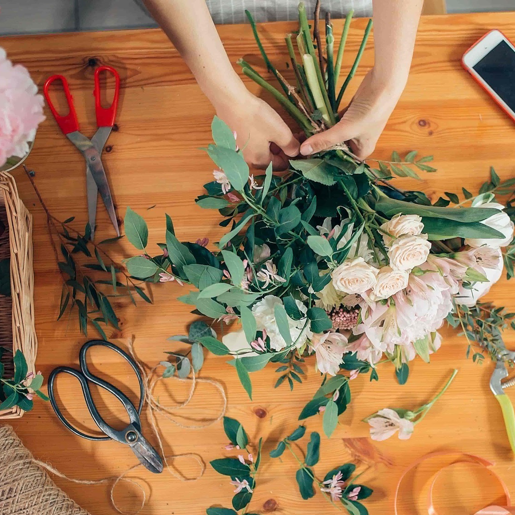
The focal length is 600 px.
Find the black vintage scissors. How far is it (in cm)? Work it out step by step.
Position in the image: (131, 409)
Endpoints: (78, 352), (159, 472)
Span in the image = √((159 − 78)² + (472 − 352)²) = 145 px
Actual span ≈ 18.6 cm
Distance from the camera = focal length × actual span ÷ span in the image = 600 × 18.6 ÷ 145 = 77.0 cm
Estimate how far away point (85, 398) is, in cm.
77.3
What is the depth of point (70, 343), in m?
0.79
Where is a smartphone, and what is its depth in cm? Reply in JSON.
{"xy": [512, 82], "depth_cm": 79.8}
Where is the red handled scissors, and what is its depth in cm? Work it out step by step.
Position in the image: (93, 143)
Endpoints: (94, 70), (116, 235)
Span in the image = √((116 − 94)² + (235 − 70)²) = 166 px
Actual span ≈ 21.6 cm
Distance from the camera = focal length × actual span ÷ span in the image = 600 × 21.6 ÷ 166 = 78.1 cm
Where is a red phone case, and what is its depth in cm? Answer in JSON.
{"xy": [495, 95], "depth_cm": 79.8}
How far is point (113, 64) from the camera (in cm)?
79.4
